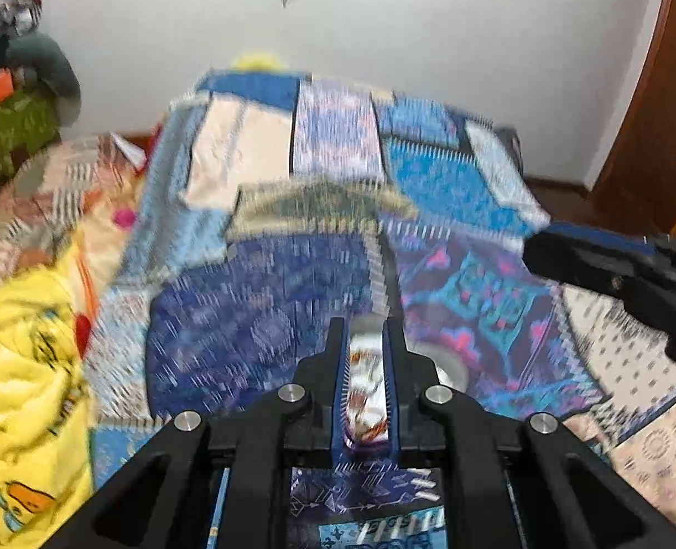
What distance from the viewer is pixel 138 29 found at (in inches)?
36.94

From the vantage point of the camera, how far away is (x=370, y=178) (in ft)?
1.82

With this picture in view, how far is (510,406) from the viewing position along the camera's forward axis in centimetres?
24.8

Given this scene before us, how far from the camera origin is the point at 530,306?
1.006ft

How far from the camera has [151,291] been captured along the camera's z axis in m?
0.28

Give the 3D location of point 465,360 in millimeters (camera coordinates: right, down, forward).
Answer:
(108, 76, 271)

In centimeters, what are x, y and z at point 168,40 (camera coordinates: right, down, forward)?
(-72.5, -91.8, 101.3)

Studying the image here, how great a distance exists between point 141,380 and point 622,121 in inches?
96.81

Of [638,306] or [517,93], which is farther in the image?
[517,93]

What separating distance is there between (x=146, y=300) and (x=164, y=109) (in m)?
1.36

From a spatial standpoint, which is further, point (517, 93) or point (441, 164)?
point (517, 93)

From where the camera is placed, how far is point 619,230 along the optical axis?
5.099 feet

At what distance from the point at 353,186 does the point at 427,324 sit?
283mm

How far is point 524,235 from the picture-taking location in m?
0.52

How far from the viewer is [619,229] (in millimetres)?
1550

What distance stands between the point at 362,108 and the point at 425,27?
2.851 ft

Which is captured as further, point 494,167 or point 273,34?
point 273,34
